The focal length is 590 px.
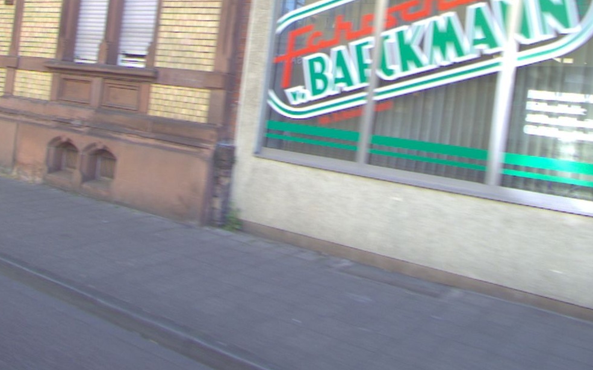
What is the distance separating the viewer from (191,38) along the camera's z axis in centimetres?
741

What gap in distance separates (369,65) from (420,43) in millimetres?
611

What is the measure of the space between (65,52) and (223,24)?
3.16m

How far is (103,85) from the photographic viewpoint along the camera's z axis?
27.4 feet

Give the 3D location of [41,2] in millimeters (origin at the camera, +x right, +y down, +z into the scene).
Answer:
(-3978, -2753, 9195)

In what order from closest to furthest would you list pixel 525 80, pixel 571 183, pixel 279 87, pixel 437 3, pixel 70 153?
pixel 571 183 → pixel 525 80 → pixel 437 3 → pixel 279 87 → pixel 70 153

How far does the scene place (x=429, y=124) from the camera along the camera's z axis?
20.7ft

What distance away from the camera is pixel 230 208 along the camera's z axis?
722cm

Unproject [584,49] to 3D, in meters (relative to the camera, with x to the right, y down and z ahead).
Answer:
(2.70, -1.22, 5.42)

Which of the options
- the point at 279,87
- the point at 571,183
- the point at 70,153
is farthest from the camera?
the point at 70,153

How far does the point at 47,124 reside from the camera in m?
8.84

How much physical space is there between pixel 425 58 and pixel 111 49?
15.4 ft

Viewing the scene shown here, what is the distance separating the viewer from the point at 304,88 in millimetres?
7059

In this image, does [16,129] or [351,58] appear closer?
[351,58]

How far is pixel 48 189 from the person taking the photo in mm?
8497

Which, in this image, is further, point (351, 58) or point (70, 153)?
point (70, 153)

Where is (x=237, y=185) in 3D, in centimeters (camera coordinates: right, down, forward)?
(-71, 0, 720)

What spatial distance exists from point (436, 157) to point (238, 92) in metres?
2.51

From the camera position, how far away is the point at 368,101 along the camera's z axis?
6242 millimetres

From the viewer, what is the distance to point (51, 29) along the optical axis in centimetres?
900

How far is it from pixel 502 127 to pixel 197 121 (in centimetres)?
366

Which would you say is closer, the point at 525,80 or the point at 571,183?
the point at 571,183

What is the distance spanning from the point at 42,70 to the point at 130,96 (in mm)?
2003
